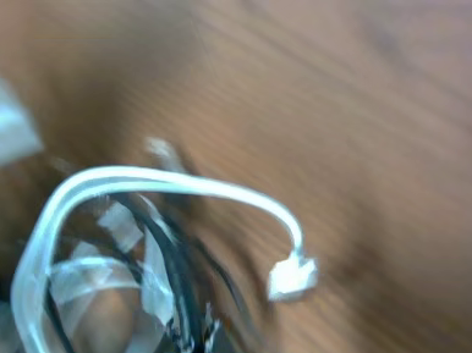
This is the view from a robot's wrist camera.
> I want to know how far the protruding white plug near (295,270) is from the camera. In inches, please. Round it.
Maybe 8 in.
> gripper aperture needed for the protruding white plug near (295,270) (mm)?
Maybe 25 mm.
